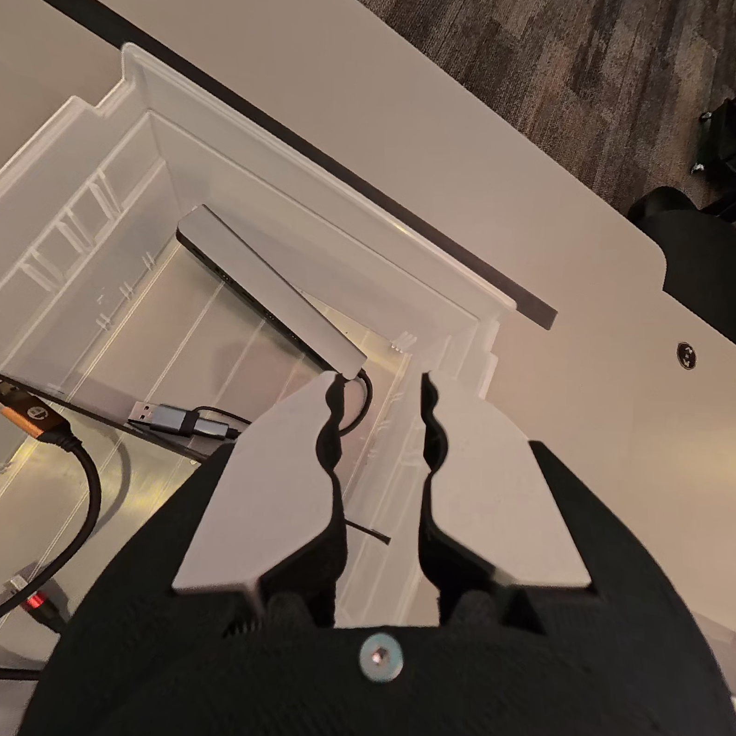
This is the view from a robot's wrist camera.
the spot at pixel <644, 30> depth value = 184.1 centimetres
depth to the spot at pixel <30, 476> = 20.9 centimetres
the spot at pixel <233, 548> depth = 6.8 centimetres
the spot at pixel <319, 453> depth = 9.2 centimetres
estimated depth of the spot at pixel <706, 253> = 85.6 centimetres
